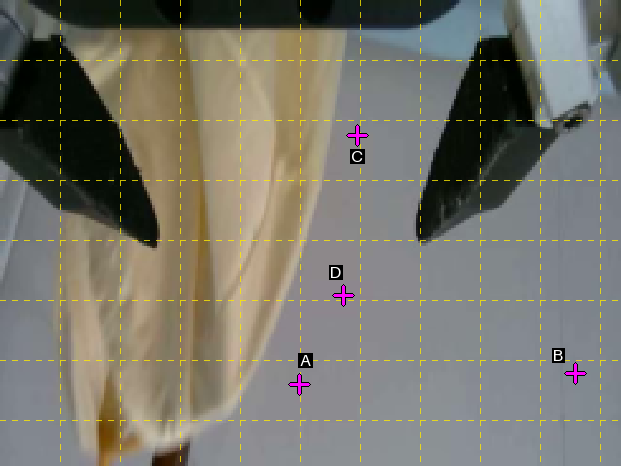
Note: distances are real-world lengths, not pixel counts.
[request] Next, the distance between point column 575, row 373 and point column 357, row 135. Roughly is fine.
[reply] 22 inches
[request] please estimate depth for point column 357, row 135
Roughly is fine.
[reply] 26 inches
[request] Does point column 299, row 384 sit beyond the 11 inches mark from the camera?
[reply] yep
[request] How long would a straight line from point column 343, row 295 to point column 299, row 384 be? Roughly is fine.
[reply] 6 inches
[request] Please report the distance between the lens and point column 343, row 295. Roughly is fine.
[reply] 24 inches
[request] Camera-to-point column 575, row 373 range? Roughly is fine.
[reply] 24 inches
